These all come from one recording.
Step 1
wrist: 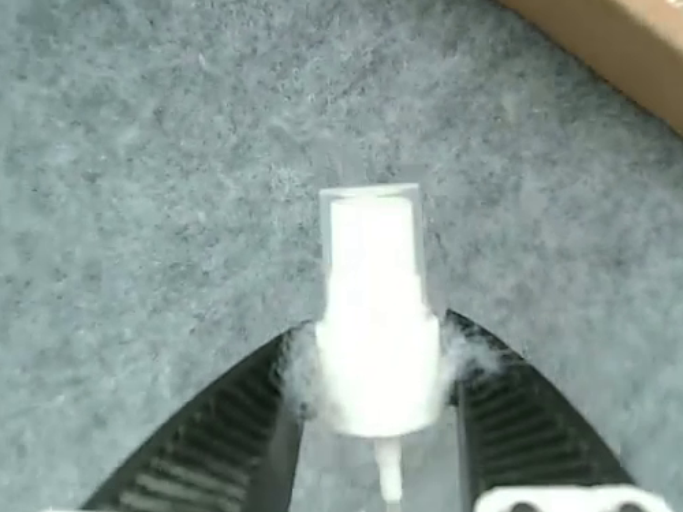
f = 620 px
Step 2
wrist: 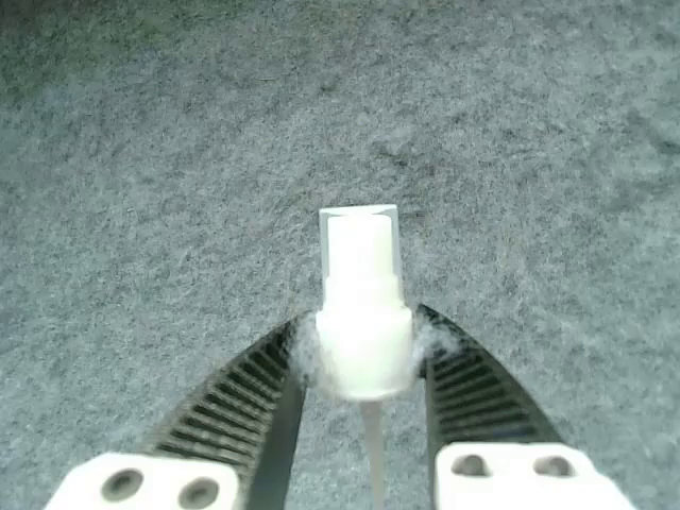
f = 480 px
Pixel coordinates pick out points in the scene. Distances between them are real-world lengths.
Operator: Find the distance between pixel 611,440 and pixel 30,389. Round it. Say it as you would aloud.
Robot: Twenty-six centimetres
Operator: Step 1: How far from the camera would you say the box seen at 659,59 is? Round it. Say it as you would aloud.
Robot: Twelve centimetres
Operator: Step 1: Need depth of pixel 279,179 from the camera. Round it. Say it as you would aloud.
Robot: Sixteen centimetres
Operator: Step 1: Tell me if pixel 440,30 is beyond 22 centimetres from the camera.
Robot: No
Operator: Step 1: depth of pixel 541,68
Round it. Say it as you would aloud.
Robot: Fifteen centimetres
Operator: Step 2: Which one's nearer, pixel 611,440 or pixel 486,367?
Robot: Pixel 486,367
